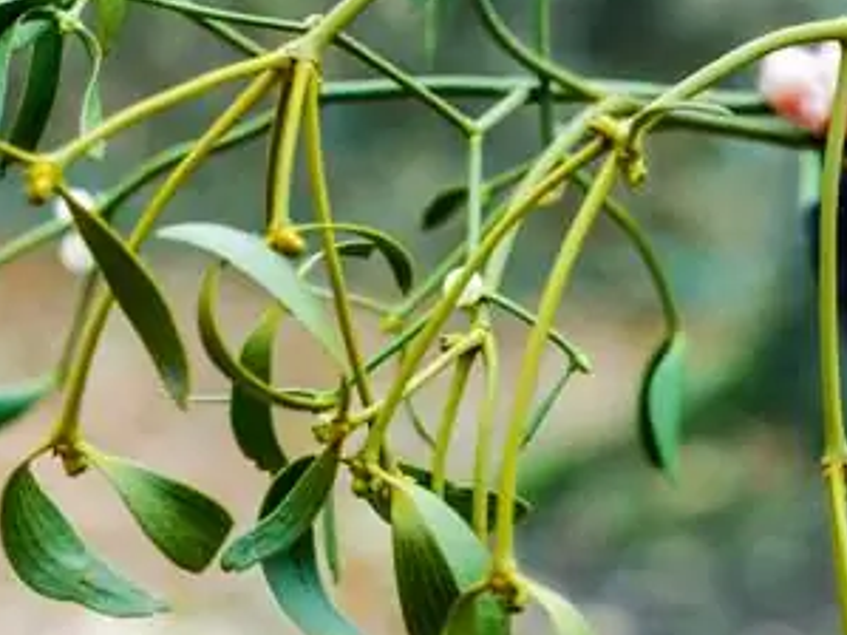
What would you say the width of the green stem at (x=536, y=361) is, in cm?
0.4

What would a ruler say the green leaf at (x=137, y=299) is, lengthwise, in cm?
4.2

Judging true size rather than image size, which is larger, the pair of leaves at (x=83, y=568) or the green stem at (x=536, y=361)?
green stem

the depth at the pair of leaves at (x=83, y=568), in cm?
65.8

